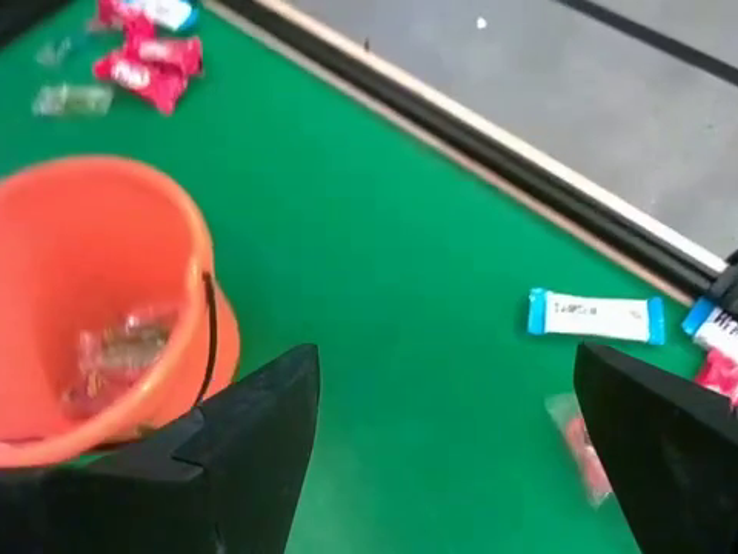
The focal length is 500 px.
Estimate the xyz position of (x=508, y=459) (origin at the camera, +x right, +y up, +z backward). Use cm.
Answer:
(9.4, -12.2, -32.8)

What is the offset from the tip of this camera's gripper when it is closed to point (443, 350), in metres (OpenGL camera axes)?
(0.036, -0.035, -0.258)

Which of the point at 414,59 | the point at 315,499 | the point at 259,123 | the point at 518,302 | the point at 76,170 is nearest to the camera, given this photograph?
the point at 76,170

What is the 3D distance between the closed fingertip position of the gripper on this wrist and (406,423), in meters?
0.25

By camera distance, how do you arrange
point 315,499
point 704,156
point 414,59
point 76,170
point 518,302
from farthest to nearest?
1. point 414,59
2. point 704,156
3. point 518,302
4. point 315,499
5. point 76,170

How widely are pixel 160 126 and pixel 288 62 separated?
13.9 centimetres

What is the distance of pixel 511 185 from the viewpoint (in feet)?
1.37

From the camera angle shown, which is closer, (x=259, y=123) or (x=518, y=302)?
(x=518, y=302)

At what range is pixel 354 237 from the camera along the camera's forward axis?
41.5cm

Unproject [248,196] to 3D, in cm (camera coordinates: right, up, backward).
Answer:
(-10.4, 7.0, -44.4)

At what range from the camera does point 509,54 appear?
1.65m

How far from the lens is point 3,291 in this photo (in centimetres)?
31.8

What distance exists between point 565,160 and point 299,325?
1.29m

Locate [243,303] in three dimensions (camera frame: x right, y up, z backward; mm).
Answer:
(-97, -21, -401)

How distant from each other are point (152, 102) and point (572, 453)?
48.0cm

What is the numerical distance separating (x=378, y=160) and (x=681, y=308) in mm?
272

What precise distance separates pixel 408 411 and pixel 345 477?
0.199 ft

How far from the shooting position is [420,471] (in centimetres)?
33.3

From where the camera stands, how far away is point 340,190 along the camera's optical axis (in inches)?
17.19

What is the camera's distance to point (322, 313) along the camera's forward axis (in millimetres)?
390

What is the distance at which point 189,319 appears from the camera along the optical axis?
0.25m

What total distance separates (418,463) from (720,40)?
1.93m

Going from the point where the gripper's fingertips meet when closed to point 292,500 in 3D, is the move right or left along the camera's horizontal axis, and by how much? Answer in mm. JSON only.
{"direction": "left", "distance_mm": 33}

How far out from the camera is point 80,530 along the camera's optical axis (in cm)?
4.1

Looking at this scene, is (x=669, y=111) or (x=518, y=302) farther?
(x=669, y=111)

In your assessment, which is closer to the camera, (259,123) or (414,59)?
(259,123)

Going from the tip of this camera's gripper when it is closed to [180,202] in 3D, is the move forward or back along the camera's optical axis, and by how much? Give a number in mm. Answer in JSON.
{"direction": "forward", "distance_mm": 172}
